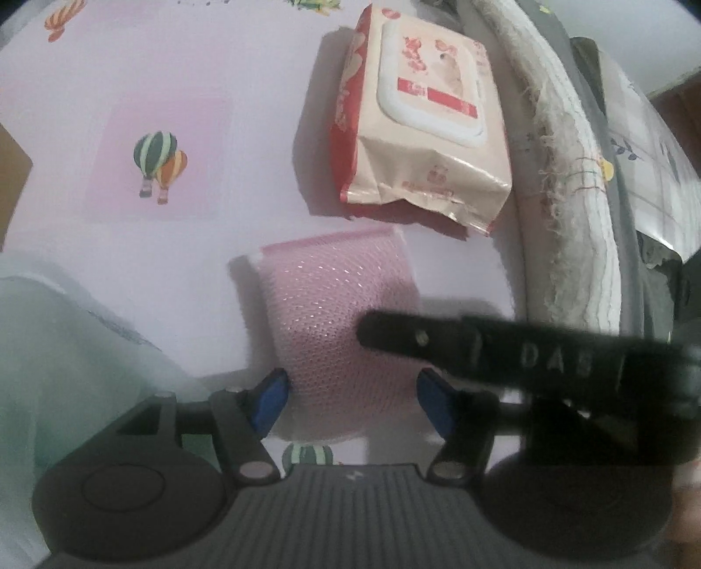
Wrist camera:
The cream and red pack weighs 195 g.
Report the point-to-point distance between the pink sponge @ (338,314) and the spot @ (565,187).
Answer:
About 0.172 m.
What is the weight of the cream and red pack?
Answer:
The cream and red pack weighs 195 g.
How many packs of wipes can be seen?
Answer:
Just one.
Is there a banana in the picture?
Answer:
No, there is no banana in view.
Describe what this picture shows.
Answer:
A dark gripper reaches toward a shiny pink pad on a pale surface printed with hot-air balloons, with a cream and red pack nearby.
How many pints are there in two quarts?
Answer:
There are four pints in two quarts.
